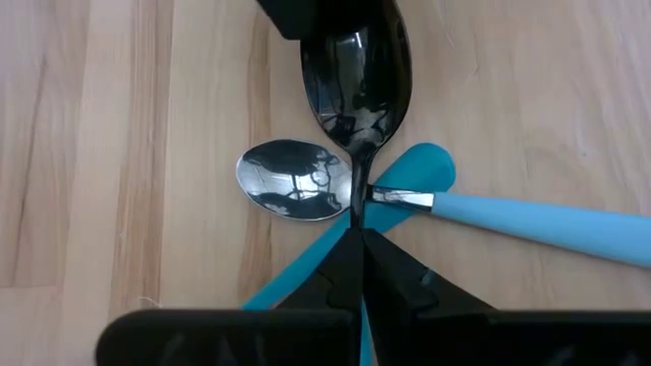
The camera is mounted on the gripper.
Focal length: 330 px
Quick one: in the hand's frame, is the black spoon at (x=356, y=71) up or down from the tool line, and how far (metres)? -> Up by 0.052 m
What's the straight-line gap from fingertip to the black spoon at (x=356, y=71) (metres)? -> Roughly 0.058 m
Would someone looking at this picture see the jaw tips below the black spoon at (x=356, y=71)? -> Yes
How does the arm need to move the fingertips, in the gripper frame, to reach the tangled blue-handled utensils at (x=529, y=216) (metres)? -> Right by 0.055 m / up by 0.009 m / forward by 0.000 m
